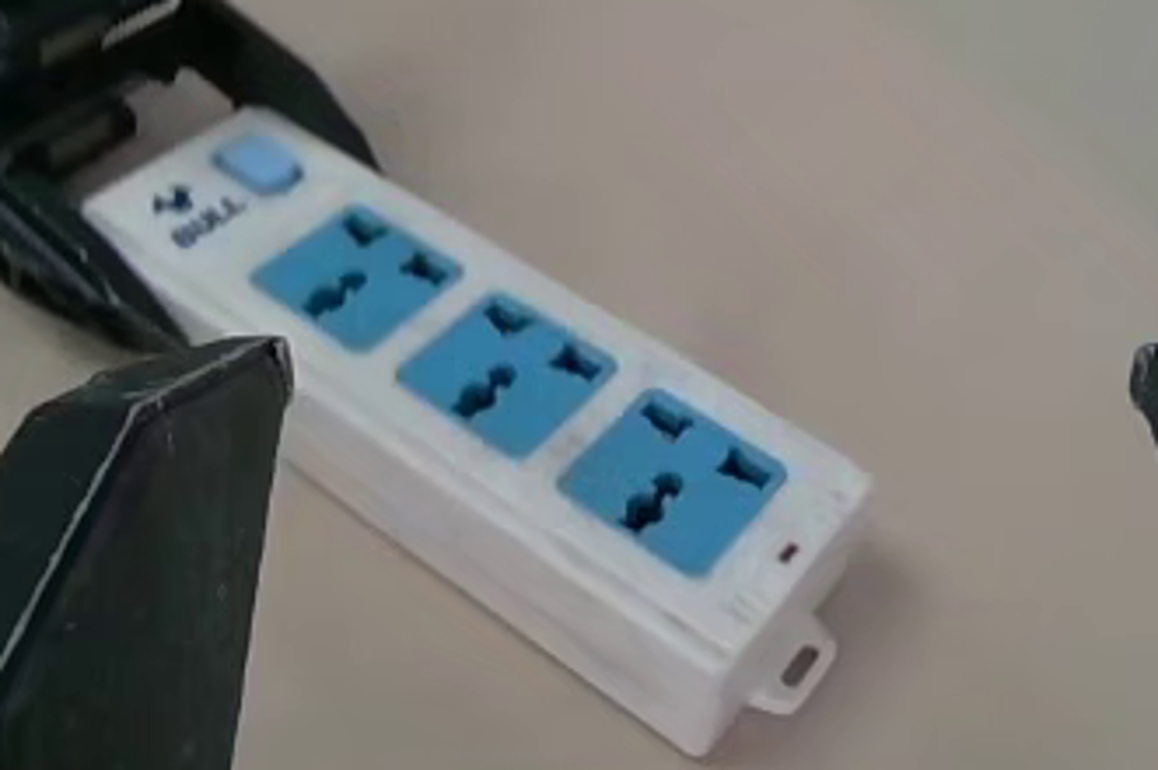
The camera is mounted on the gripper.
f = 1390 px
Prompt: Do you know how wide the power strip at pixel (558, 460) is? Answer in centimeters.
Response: 6.3 centimeters

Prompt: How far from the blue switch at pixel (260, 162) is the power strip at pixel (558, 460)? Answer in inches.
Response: 4.1 inches

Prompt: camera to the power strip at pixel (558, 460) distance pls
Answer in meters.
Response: 0.264 meters

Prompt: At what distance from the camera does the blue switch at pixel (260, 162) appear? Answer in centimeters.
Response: 31.5 centimeters

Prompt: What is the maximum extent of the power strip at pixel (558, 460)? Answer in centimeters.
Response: 18.3 centimeters

